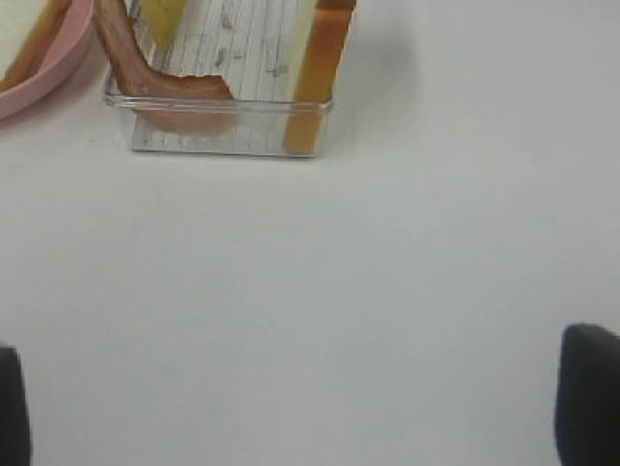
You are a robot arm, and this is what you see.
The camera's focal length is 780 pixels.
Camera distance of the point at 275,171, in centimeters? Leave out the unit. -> 46.8
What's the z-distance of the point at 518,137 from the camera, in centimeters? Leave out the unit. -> 48.8
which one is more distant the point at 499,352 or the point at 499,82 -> point at 499,82
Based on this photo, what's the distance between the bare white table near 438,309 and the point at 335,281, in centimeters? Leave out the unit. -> 5.5
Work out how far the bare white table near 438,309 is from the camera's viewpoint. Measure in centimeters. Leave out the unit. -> 41.1
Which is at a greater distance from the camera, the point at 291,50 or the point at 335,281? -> point at 291,50
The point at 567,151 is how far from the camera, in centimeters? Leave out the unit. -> 48.1
